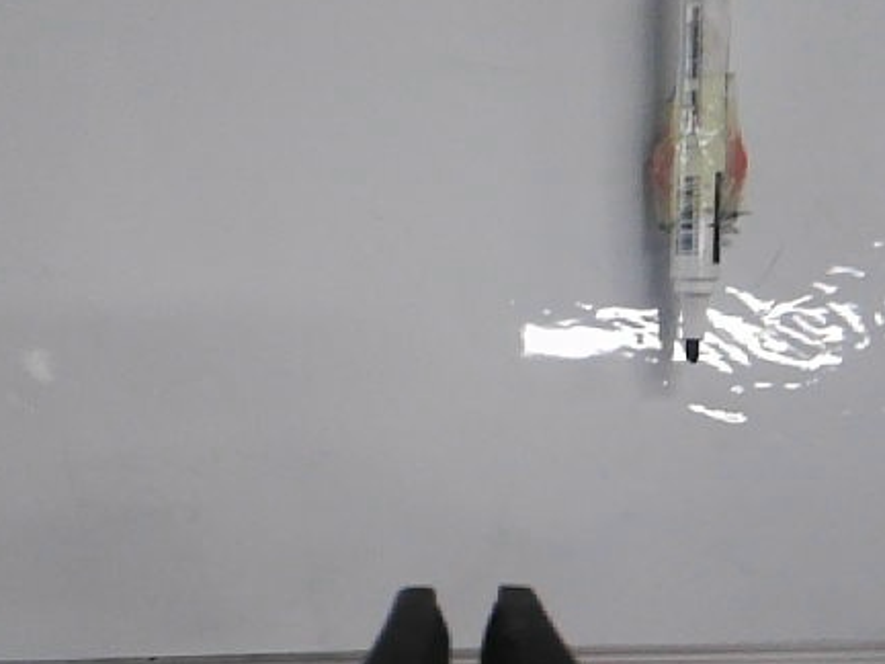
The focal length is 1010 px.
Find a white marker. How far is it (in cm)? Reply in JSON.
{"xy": [699, 128], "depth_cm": 30.1}
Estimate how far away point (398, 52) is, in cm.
32.2
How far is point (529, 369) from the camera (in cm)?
32.6
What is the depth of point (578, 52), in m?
0.32
